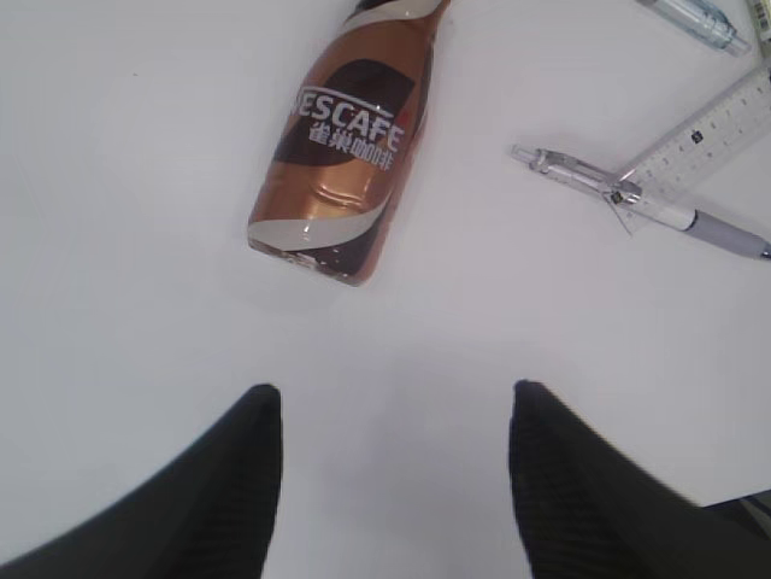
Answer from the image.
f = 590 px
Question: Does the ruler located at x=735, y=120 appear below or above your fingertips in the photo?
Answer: above

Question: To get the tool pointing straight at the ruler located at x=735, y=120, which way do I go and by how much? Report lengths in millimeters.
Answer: 168 mm to the right / 36 mm up

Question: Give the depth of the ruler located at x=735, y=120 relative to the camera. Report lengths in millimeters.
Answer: approx. 294 mm

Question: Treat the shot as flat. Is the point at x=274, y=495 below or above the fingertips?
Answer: below

